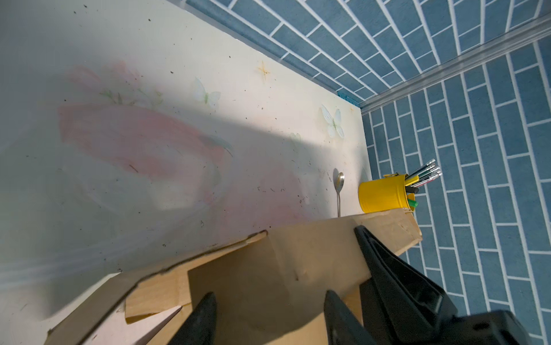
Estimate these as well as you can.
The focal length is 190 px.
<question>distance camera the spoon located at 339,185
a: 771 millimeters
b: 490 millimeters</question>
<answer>b</answer>
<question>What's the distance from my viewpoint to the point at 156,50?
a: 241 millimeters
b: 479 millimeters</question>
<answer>a</answer>
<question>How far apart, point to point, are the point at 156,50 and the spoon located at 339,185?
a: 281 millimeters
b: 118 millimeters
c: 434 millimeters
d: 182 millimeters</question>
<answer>c</answer>
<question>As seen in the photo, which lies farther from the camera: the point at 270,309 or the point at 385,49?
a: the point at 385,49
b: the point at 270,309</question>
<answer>a</answer>
